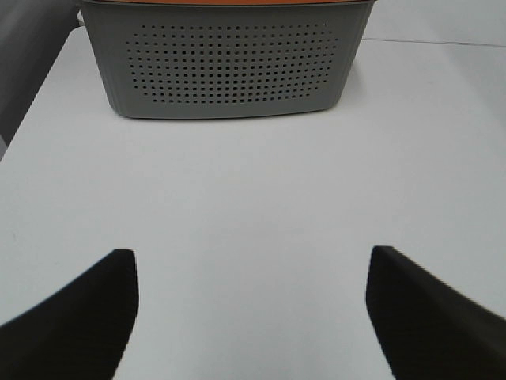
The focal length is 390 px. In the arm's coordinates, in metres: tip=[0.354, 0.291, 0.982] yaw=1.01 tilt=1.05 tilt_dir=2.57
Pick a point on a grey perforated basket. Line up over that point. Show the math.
Grey perforated basket: pixel (183, 61)
Going straight down, the gripper lands: below the picture
Gap right in the picture ≈ -0.072 m
Gap up in the picture ≈ 0.343 m
Picture right, in the arm's axes = (cos(yaw), sin(yaw)) = (cos(1.01), sin(1.01)) = (0.532, 0.847)
Picture up, in the arm's axes = (-sin(yaw), cos(yaw)) = (-0.847, 0.532)
Move = gap right * picture right + gap up * picture up = -0.072 * (0.532, 0.847) + 0.343 * (-0.847, 0.532) = (-0.329, 0.121) m
New position = tip + move = (0.354, 0.291) + (-0.329, 0.121) = (0.025, 0.412) m
Distance to move = sqrt((-0.329)^2 + 0.121^2) = 0.351 m
Lined up already (within 0.02 m)? 0.351 >= 0.02, so no
